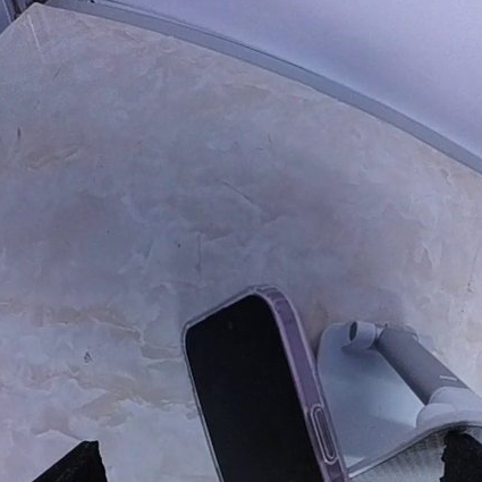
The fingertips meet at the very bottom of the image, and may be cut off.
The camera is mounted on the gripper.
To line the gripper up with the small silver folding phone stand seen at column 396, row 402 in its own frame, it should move 6.8 centimetres right and 6.8 centimetres down.
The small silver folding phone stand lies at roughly 20.3 centimetres from the camera.
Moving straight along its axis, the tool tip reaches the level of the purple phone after 3.7 centimetres.
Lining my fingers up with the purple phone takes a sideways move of 0.2 centimetres left.
